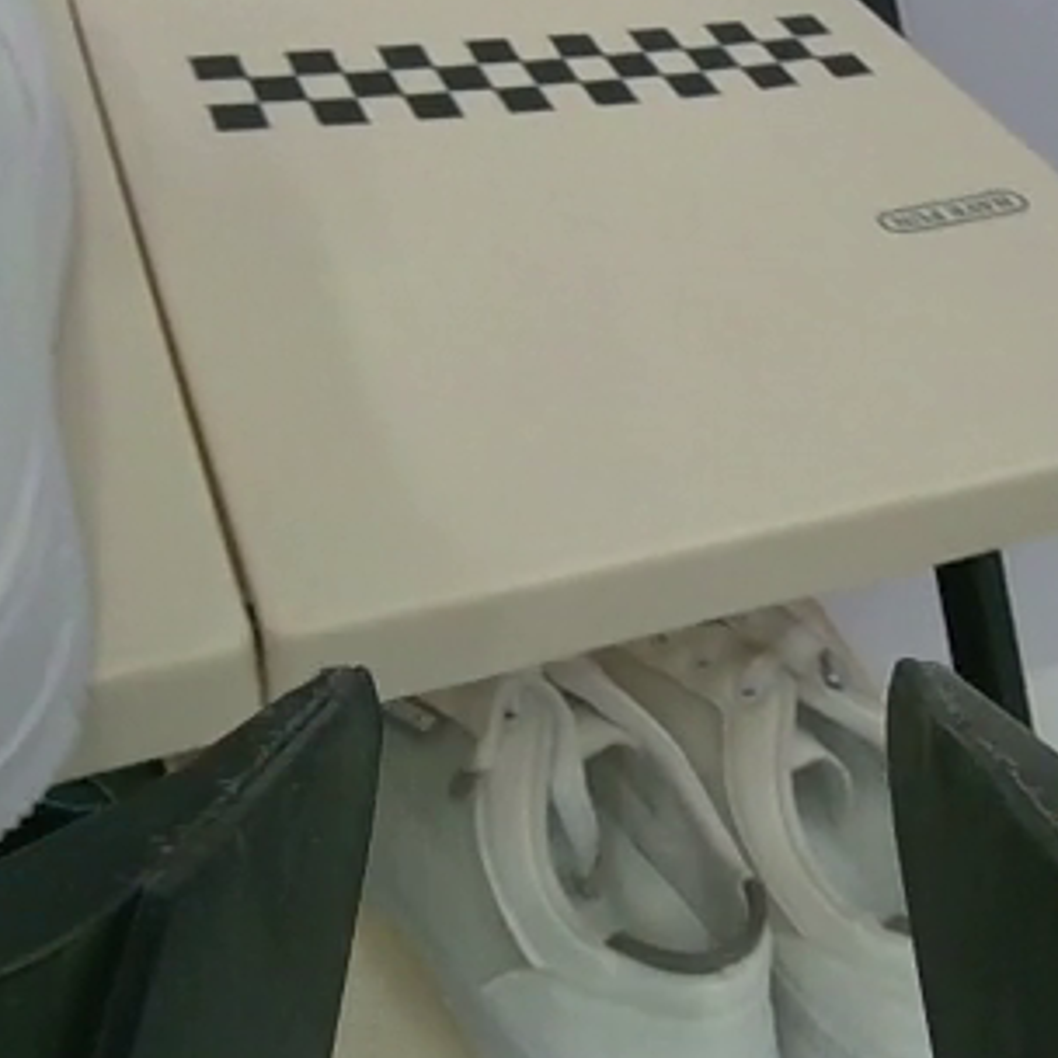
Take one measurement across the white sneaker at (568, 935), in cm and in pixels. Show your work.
Actual span ≈ 8.9 cm
Edge pixels: (452, 1008), (726, 837)
Apparent span = sqrt((726 - 452)^2 + (1008 - 837)^2) = 323 px
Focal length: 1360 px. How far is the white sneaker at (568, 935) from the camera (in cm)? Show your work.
Distance from the camera = focal length * actual span / apparent span = 1360 * 8.9 / 323 = 37.5 cm
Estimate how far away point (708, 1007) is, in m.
0.314
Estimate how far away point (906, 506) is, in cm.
25.9
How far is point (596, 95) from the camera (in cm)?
36.0
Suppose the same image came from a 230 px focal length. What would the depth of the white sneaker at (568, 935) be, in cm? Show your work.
Distance from the camera = focal length * actual span / apparent span = 230 * 8.9 / 323 = 6.3 cm
